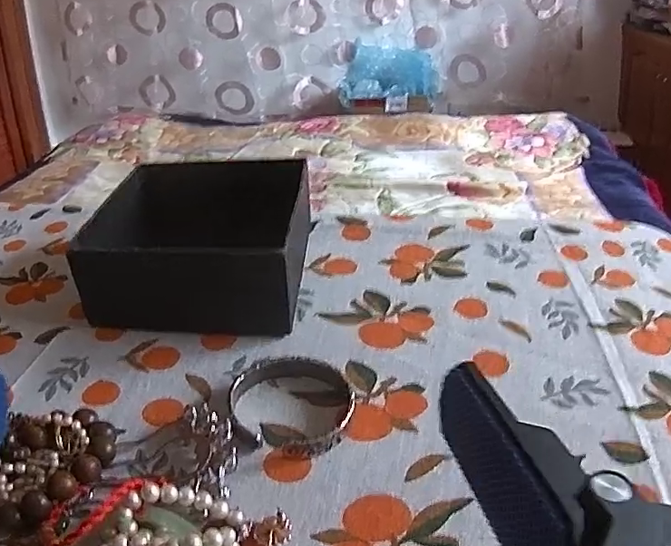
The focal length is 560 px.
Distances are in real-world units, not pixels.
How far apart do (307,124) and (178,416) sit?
1.291 m

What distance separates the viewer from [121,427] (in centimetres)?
25.4

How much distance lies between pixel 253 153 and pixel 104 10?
1.210 metres

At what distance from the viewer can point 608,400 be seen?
0.260m

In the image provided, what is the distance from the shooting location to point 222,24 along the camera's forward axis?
6.522ft

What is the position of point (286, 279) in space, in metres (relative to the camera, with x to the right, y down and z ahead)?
(-0.025, 0.004, 0.292)

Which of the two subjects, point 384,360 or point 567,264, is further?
point 567,264

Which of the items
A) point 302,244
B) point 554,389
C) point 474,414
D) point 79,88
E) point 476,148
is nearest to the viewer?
point 474,414

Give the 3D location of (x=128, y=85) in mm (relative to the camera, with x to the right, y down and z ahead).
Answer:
(-854, -784, 2132)

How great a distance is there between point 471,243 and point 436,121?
3.645 feet

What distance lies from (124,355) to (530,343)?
229mm

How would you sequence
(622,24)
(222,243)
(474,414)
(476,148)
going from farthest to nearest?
(622,24), (476,148), (222,243), (474,414)

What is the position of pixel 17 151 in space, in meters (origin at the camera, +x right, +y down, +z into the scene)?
(-0.846, -0.321, 1.300)

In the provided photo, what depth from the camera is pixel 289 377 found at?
28.7cm

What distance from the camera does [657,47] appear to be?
1.641m

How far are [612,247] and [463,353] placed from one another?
0.168 metres

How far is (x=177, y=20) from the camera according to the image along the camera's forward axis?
198.2 cm

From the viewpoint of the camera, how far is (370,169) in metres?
1.256

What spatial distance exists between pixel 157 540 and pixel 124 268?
16.0cm

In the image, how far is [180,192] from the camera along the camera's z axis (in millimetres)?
395

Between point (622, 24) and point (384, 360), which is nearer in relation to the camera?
point (384, 360)

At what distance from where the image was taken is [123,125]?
1448mm

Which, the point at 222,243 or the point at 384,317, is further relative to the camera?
the point at 222,243
